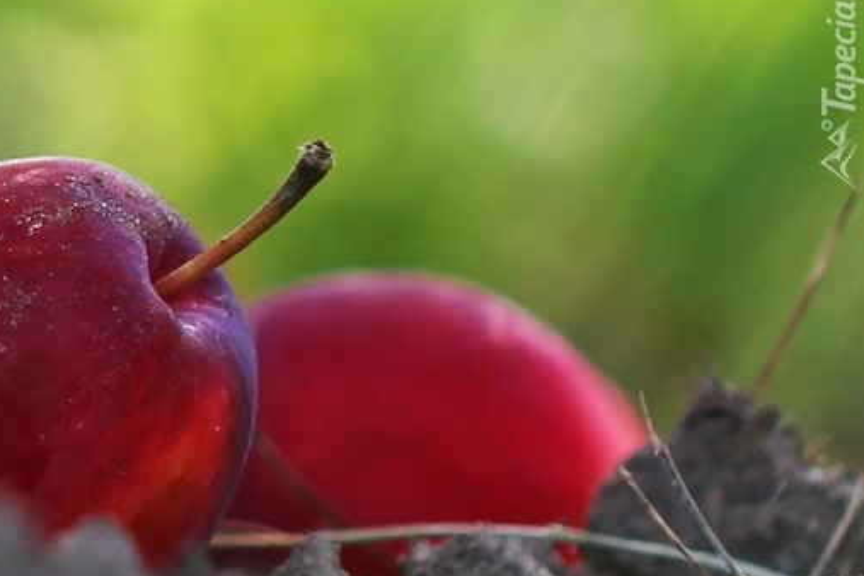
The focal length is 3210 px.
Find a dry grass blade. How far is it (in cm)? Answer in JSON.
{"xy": [486, 532], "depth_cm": 33.9}
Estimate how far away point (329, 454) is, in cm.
37.6
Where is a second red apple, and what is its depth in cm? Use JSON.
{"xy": [423, 408], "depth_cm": 37.8}
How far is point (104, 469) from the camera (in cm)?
31.3
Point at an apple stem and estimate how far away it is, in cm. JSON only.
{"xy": [253, 222], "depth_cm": 33.2}
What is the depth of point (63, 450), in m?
0.31
